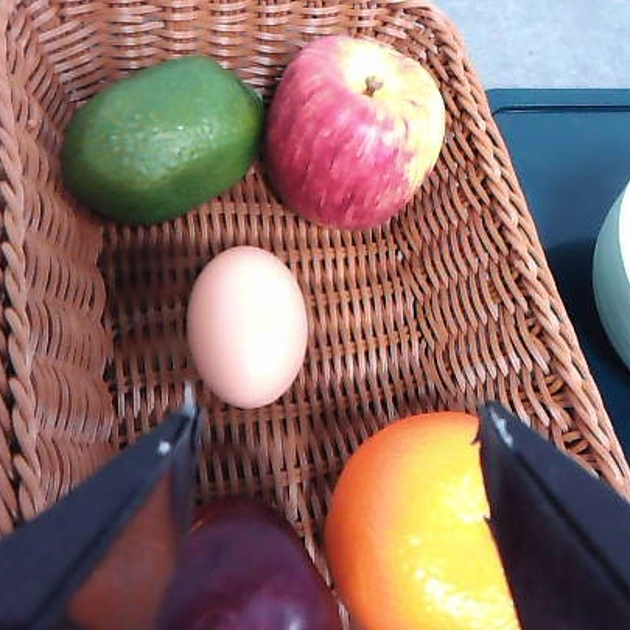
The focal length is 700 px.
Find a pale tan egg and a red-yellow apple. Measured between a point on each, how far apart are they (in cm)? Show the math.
Pale tan egg: pixel (249, 327), depth ≈ 24.3 cm
Red-yellow apple: pixel (355, 117), depth ≈ 25.8 cm
Difference in the image plane ≈ 8.4 cm
Depth difference = 25.8 - 24.3 = 1.5 cm
Total distance = sqrt(difference in the image plane^2 + depth difference^2) = sqrt(8.4^2 + 1.5^2) = 8.5 cm
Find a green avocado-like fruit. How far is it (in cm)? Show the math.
Location: (168, 136)
Edges: (71, 190), (253, 92)
Apparent size = sqrt((253 - 71)^2 + (190 - 92)^2) = 207 px
True size ≈ 7.9 cm
Distance from the camera = focal length * true size / apparent size = 700 * 7.9 / 207 = 26.7 cm
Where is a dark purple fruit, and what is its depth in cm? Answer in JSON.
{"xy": [245, 574], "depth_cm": 19.0}
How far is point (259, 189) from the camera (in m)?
0.314
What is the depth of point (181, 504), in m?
0.111
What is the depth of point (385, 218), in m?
0.292
